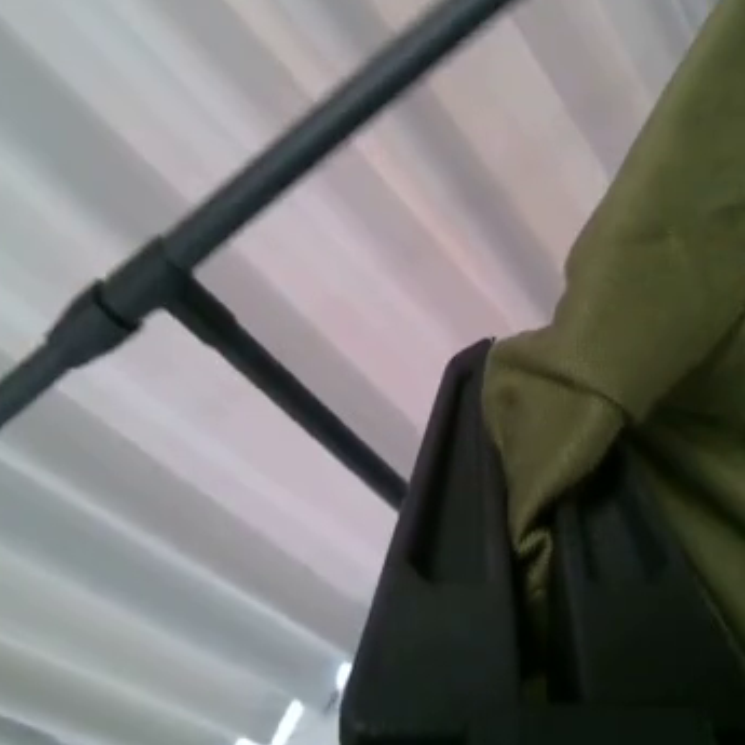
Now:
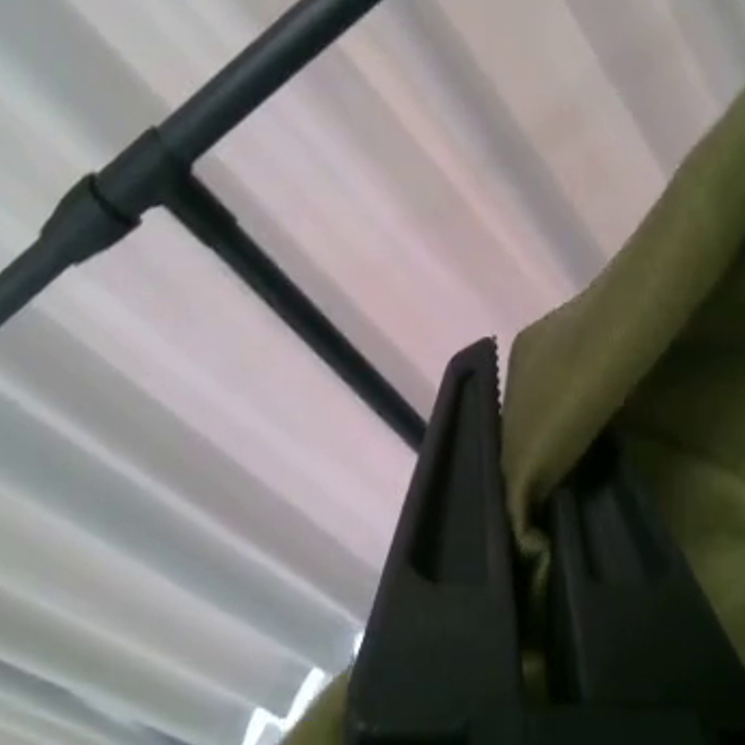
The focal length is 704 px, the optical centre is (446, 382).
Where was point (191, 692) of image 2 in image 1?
[173, 727]
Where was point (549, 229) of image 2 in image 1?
[517, 261]
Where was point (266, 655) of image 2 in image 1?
[250, 688]
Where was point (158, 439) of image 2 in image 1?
[135, 479]
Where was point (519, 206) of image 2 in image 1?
[487, 240]
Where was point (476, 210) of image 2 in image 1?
[445, 245]
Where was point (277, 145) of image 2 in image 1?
hidden
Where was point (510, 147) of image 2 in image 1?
[477, 184]
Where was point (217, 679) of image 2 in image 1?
[199, 713]
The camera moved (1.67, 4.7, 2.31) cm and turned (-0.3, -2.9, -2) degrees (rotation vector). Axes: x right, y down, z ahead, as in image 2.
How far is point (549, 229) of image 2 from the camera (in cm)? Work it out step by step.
In image 1: (517, 261)
Lens distortion: small
Corrected for the turn = (517, 261) rotated by (0.3, 2.9, 2) degrees = (558, 260)
Disparity in y = 260 - 229 = 31 px
Pixels from centre = 260 - 382 = -122 px
Depth = (focal length * move down - pixels from centre * move ahead) / disparity = (704 * 4.7 - (-122) * 2.31) / 31 = (3308.8 - (-281.82)) / 31 = 3590.62 / 31 = 115.8 cm
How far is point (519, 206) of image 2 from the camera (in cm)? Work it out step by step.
In image 1: (487, 240)
Lens distortion: small
Corrected for the turn = (487, 240) rotated by (0.3, 2.9, 2) degrees = (528, 238)
Disparity in y = 238 - 206 = 32 px
Pixels from centre = 238 - 382 = -144 px
Depth = (focal length * move down - pixels from centre * move ahead) / disparity = (704 * 4.7 - (-144) * 2.31) / 32 = (3308.8 - (-332.64)) / 32 = 3641.44 / 32 = 113.8 cm
